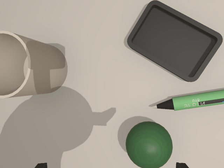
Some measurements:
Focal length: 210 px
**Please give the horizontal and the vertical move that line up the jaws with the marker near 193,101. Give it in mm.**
right: 100, up: 1

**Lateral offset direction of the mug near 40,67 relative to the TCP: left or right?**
left

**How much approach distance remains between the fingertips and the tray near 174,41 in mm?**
166

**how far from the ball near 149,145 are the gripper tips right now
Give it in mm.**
114

